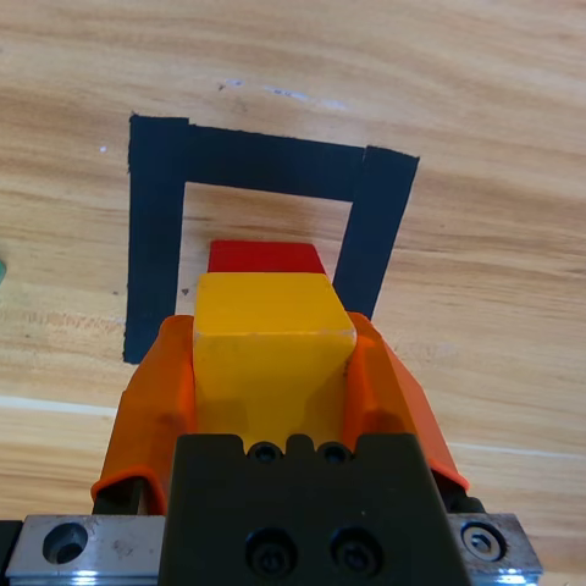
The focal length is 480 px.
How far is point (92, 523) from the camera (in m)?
0.080
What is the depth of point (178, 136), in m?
0.168
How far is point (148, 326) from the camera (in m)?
0.203
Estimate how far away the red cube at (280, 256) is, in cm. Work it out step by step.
Physical size: about 3.9 cm
Endpoints: (210, 255), (319, 257)
Size in pixels = sqrt((319 - 210)^2 + (257 - 255)^2) = 109 px
Depth = focal length * physical size / size in pixels = 480 * 3.9 / 109 = 17.2 cm
